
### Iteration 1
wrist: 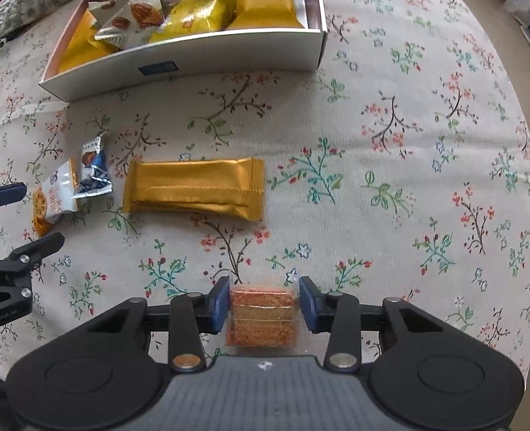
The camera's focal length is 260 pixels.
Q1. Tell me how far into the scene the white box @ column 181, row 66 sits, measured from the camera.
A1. 17.6 cm

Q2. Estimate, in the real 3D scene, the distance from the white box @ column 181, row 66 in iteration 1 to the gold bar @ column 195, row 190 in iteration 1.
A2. 10.3 cm


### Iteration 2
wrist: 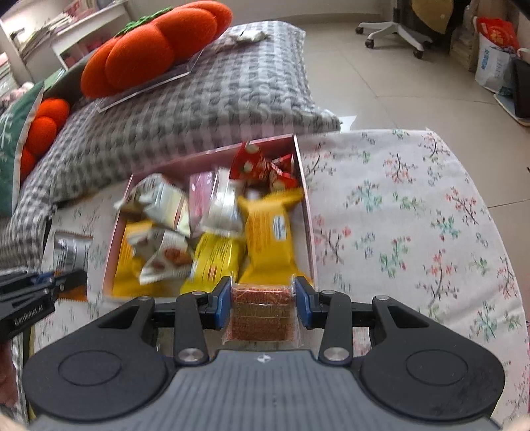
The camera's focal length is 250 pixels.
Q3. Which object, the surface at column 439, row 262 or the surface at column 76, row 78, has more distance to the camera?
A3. The surface at column 76, row 78

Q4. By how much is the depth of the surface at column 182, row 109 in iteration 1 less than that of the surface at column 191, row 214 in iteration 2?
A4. 10.3 cm

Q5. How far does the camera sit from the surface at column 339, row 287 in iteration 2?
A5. 24.1 cm

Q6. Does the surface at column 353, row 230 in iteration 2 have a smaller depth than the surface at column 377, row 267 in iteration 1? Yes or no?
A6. No

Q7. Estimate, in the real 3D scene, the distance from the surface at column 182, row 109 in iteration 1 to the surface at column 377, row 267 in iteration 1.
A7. 18.7 cm

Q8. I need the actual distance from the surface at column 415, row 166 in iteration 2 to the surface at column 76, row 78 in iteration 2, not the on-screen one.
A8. 93.2 cm

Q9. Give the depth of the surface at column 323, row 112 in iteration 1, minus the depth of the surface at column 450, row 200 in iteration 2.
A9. -7.2 cm

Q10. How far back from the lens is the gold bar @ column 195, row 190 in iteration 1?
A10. 17.0 cm

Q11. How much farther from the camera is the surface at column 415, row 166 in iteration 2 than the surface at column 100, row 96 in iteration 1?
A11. 9.3 cm

